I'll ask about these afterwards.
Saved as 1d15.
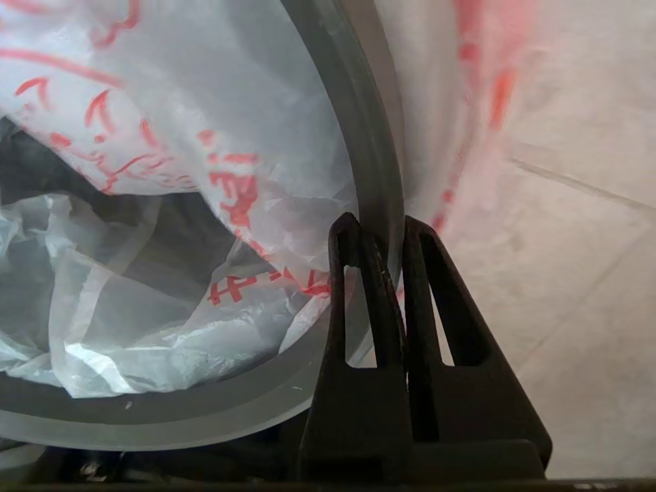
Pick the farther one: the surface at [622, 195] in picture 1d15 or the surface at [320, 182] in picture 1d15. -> surface at [622, 195] in picture 1d15
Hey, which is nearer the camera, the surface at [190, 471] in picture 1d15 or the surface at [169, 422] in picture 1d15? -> surface at [169, 422] in picture 1d15
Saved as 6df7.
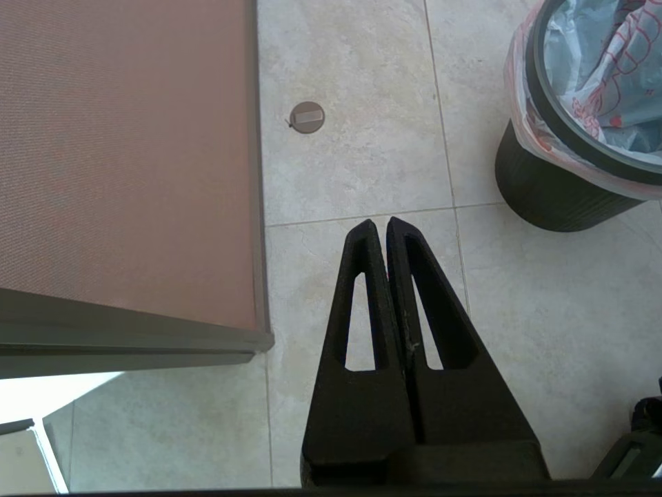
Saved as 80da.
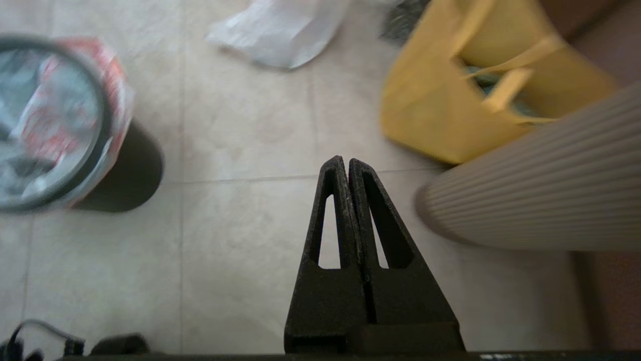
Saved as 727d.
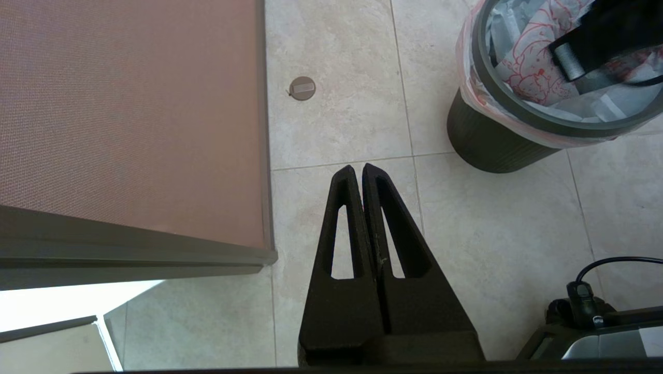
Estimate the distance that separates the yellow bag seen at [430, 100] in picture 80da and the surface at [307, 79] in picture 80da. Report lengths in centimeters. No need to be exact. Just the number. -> 31
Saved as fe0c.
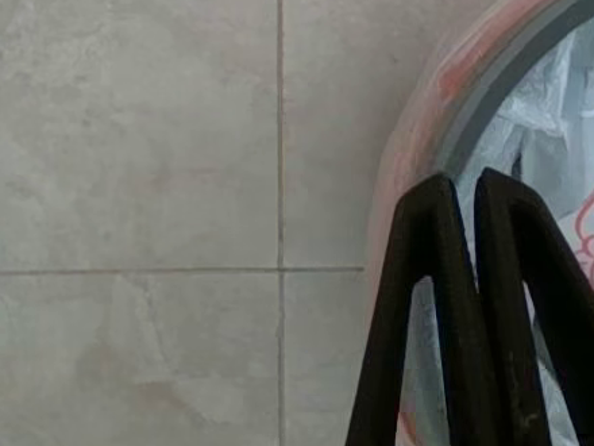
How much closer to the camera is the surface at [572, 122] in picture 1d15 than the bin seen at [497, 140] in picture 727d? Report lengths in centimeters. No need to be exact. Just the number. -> 15
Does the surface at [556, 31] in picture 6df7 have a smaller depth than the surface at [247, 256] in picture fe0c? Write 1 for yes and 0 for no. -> 1
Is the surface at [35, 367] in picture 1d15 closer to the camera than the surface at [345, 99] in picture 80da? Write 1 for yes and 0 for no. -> 1
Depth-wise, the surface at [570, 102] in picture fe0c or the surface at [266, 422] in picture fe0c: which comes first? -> surface at [570, 102] in picture fe0c
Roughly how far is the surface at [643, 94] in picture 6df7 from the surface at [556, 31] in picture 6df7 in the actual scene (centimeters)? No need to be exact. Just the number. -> 15
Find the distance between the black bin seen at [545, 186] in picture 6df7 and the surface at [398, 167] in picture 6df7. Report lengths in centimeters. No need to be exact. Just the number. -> 24
